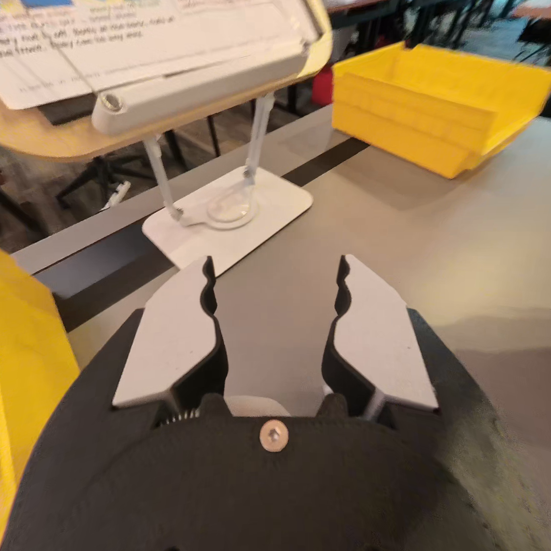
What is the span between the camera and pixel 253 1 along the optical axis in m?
0.22

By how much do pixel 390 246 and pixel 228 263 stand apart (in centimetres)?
21.4

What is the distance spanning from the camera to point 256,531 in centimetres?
3.8

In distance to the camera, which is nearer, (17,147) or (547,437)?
(17,147)

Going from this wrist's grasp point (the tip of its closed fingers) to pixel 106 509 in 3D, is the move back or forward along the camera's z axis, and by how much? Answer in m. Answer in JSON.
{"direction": "back", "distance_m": 0.103}

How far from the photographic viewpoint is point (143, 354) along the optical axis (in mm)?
71

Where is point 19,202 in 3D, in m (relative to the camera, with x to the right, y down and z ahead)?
(-1.783, -0.510, 1.613)

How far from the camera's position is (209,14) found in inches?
7.87

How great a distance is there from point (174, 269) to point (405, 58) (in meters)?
0.64

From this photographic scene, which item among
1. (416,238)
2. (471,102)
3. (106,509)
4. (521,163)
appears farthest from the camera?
(471,102)

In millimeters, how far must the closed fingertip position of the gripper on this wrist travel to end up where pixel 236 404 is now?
146

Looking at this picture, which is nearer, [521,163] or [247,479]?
[247,479]

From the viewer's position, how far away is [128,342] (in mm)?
74

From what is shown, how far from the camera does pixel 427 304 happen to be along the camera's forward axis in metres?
0.26

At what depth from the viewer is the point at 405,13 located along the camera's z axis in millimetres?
2268

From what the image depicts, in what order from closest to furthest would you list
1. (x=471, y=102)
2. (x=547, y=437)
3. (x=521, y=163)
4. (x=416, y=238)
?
(x=547, y=437) → (x=416, y=238) → (x=521, y=163) → (x=471, y=102)

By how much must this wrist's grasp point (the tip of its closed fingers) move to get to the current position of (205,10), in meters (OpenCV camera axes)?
(-0.061, -0.217, 0.056)

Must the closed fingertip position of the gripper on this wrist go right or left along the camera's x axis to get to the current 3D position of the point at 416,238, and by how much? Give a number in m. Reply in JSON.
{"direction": "right", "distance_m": 0.191}

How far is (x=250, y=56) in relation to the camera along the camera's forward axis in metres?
0.20

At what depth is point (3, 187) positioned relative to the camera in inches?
68.00

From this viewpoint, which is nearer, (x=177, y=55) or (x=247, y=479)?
(x=247, y=479)

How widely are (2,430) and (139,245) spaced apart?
248 mm

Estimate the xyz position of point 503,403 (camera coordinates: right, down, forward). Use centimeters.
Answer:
(19.7, 11.0, 19.9)

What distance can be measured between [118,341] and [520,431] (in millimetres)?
293

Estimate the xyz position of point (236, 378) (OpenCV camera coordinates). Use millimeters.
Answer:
(-37, 97, 219)

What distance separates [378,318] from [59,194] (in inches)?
81.09

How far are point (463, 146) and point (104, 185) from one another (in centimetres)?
173.3
